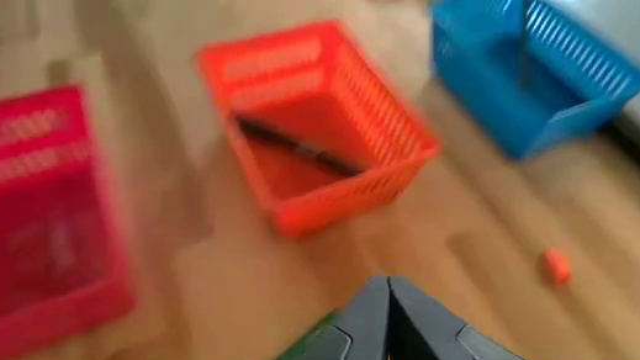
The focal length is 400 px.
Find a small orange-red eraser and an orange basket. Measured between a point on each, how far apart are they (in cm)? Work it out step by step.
Small orange-red eraser: at (557, 265), depth ~ 26.2 cm
Orange basket: at (294, 78), depth ~ 32.2 cm
Gap in the image plane ~ 23.3 cm
Depth gap = 32.2 - 26.2 = 6.0 cm
Total distance = sqrt(gap in the image plane**2 + depth gap**2) = sqrt(23.3**2 + 6.0**2) = 24.1 cm
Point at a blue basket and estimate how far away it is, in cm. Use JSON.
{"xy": [585, 79], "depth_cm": 34.0}
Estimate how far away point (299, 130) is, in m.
0.315
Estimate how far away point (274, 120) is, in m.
0.319
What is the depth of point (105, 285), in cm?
18.5
